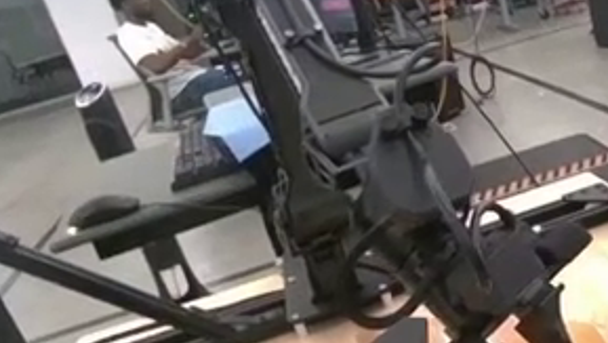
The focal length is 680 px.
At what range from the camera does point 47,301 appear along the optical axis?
3.491 m

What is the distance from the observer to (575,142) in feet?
12.326

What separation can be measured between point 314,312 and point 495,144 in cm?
351.5

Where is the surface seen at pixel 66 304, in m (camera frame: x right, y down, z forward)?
(-1.067, 0.621, 3.383)

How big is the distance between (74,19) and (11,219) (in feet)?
7.116

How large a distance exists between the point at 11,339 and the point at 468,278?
1.896 feet

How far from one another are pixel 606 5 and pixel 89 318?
174.19 inches

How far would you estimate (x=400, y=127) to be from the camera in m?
0.425

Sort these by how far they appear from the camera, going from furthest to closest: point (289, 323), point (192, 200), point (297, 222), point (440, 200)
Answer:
point (192, 200)
point (289, 323)
point (297, 222)
point (440, 200)

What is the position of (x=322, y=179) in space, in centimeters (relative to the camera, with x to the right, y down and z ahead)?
(1.6, 0.7, 51.3)

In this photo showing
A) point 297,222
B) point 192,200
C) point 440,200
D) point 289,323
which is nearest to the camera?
point 440,200

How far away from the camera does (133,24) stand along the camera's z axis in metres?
4.832

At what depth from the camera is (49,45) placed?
5.796 m

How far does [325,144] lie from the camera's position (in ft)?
1.654

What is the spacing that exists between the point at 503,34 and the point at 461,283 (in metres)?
6.355

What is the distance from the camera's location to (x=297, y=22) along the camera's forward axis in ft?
1.891

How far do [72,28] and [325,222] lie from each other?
528.9 centimetres

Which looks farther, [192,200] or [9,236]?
[192,200]

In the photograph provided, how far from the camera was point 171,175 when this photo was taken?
144.1 centimetres

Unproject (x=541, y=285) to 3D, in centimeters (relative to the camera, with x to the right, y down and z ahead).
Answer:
(16.2, 7.7, 44.2)

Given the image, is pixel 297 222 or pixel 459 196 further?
pixel 297 222

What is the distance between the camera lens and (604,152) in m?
3.484
